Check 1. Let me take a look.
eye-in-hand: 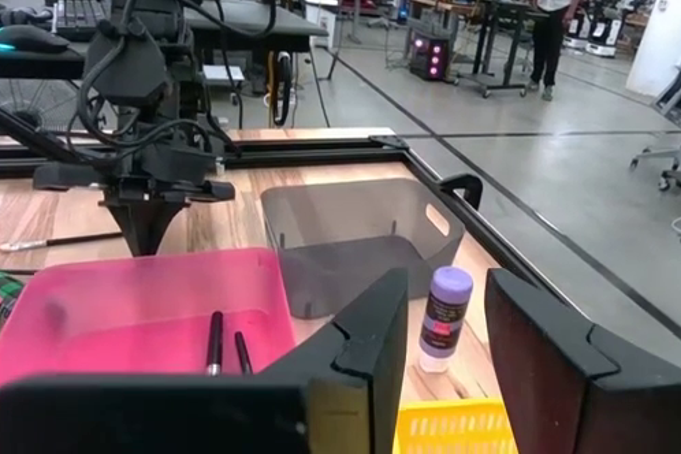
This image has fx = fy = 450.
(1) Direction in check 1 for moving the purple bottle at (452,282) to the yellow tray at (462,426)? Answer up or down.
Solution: down
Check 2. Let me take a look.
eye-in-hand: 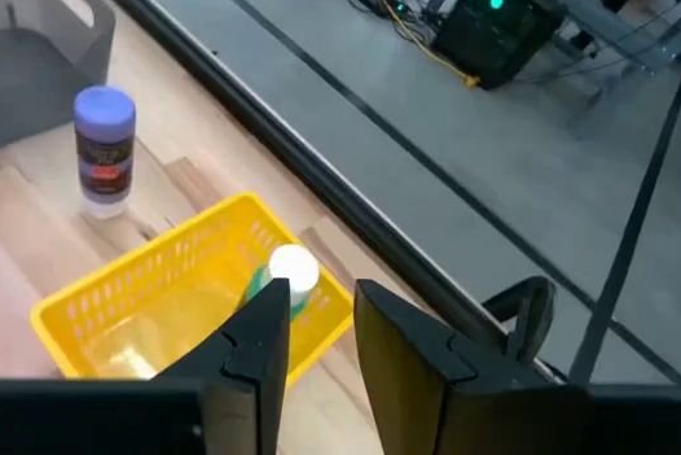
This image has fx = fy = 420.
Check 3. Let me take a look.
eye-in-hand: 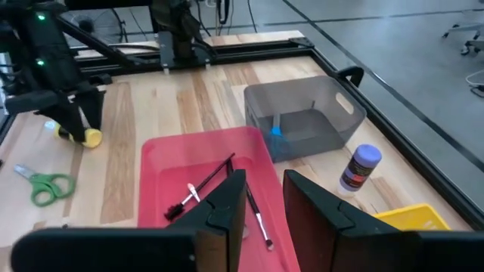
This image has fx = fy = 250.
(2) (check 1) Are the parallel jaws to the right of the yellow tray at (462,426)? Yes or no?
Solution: no
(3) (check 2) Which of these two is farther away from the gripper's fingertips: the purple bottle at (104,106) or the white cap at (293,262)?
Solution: the purple bottle
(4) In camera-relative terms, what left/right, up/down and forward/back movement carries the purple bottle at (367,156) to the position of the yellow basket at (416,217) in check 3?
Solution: right: 0.069 metres, down: 0.085 metres, forward: 0.001 metres
